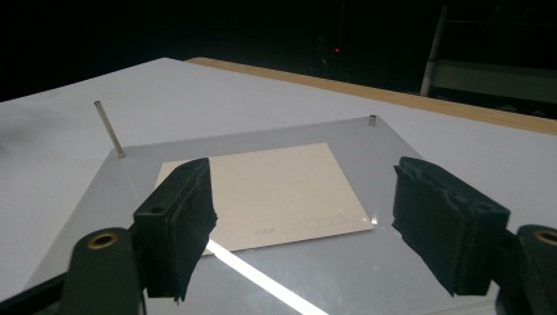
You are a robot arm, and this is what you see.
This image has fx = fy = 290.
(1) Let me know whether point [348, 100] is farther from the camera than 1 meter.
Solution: Nope
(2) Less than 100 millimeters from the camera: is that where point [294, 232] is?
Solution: Nope
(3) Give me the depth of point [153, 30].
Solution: Roughly 100.5 centimeters
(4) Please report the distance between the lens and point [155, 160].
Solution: Roughly 31.7 centimeters
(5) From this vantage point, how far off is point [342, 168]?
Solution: Roughly 29.0 centimeters
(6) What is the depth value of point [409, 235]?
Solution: Roughly 9.1 centimeters
